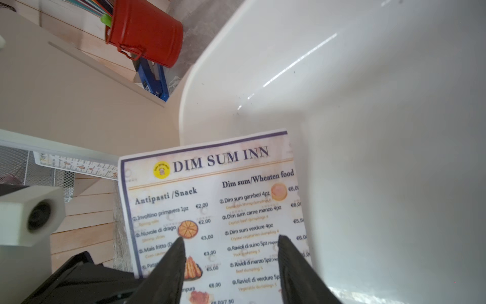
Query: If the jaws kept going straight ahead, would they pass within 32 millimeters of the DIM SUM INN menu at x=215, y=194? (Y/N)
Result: Y
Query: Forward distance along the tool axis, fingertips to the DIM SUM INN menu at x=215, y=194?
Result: about 5.5 centimeters
